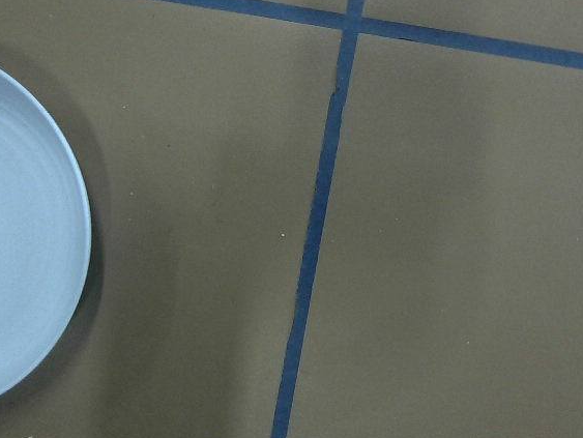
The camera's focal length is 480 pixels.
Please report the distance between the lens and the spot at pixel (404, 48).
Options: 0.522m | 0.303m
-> 0.303m
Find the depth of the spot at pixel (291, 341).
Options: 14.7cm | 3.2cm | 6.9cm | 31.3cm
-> 31.3cm
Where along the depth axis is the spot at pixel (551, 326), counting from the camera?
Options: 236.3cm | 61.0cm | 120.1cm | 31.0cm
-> 31.0cm
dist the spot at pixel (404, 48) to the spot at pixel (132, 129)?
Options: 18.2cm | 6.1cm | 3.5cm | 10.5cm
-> 18.2cm
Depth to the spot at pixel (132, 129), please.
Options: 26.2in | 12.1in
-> 12.1in
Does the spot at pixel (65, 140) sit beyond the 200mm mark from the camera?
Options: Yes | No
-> Yes
